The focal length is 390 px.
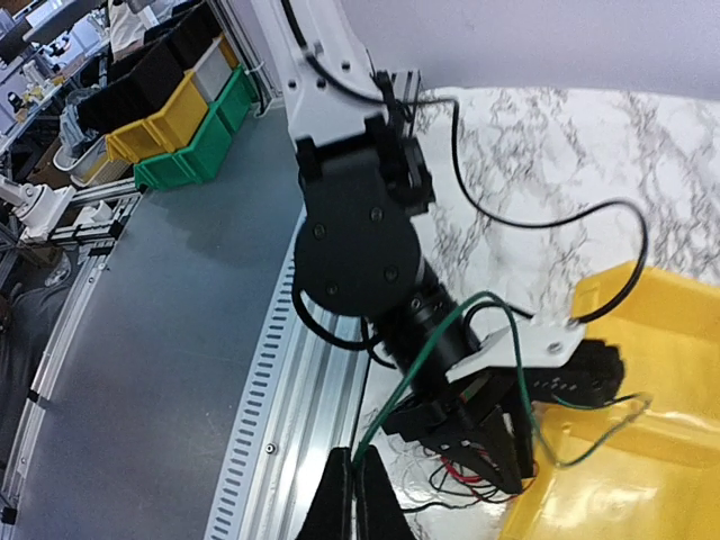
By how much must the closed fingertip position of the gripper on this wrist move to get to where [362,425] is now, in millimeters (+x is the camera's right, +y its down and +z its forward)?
(10, 91, 236)

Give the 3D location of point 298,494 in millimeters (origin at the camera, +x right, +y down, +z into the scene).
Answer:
(-47, 207, 311)

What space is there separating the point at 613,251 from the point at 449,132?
27.6cm

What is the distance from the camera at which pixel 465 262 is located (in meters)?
0.392

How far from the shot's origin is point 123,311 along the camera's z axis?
1.675 ft

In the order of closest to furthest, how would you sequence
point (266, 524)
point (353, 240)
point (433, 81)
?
1. point (353, 240)
2. point (266, 524)
3. point (433, 81)

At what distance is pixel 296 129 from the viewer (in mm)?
224

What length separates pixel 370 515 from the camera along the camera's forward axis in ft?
0.208

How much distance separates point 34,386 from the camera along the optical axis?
49.0 cm

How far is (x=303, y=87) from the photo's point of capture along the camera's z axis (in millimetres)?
211

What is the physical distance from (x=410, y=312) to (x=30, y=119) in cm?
326.3

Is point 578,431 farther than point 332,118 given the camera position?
Yes

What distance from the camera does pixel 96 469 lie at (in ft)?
1.236

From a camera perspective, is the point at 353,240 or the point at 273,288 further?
the point at 273,288

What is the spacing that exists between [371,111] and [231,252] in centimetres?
34.1

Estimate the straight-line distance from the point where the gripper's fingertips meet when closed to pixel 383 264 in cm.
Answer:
9.3

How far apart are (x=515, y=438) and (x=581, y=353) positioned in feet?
0.309

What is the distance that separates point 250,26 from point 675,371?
78.3 centimetres

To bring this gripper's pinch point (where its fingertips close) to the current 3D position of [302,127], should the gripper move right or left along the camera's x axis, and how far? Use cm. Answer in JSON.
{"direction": "left", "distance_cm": 3.0}

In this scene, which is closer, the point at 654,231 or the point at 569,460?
the point at 569,460

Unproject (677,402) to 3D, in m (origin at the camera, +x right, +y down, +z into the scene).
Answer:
(0.290, 0.120, 0.244)

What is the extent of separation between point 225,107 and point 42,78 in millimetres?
2799

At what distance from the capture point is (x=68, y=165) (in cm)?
111.0

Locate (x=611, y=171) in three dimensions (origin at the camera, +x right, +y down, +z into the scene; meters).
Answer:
(0.324, -0.119, 0.397)

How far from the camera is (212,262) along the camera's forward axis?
1.652ft

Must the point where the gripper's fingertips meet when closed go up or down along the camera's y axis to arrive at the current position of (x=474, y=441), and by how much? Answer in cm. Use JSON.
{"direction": "down", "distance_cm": 4.8}

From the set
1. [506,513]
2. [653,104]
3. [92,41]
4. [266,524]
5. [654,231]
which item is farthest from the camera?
[92,41]
